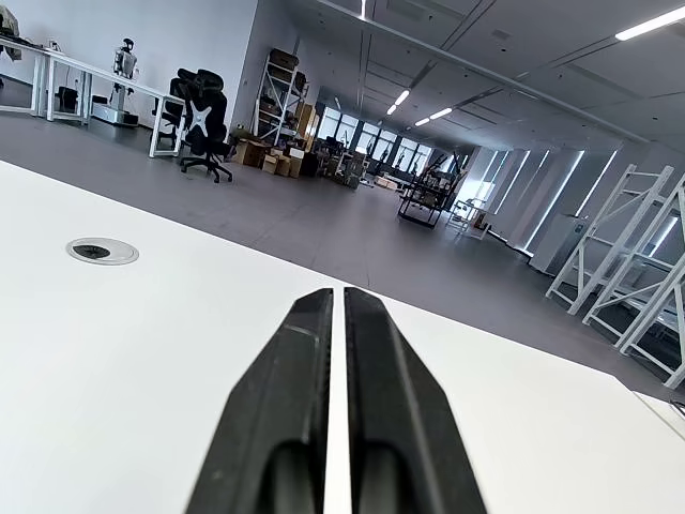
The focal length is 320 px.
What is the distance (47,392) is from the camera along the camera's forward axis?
7.33 inches

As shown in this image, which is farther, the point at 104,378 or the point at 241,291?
the point at 241,291

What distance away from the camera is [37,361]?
0.660 feet

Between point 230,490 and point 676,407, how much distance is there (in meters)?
0.725

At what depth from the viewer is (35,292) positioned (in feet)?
0.816

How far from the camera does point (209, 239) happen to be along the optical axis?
432mm

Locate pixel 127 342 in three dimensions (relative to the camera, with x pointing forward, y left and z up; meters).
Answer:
(0.239, 0.157, -0.050)

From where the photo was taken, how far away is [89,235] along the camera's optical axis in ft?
1.134

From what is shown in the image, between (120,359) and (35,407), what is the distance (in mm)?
53

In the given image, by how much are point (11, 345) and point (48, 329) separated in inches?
0.93

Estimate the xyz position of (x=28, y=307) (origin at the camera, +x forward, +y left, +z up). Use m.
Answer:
(0.234, 0.228, -0.024)

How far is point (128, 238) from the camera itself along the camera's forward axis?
36.5cm

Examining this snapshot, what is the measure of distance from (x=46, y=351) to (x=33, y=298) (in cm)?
6.2

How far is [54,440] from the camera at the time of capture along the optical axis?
0.165m

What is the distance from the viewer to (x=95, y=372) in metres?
0.209

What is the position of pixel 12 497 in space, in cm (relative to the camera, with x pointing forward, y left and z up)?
(13.8, 14.7, -9.9)

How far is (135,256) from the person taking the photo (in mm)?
338

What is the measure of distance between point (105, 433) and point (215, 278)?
19.4 cm

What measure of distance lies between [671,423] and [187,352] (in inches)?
24.09
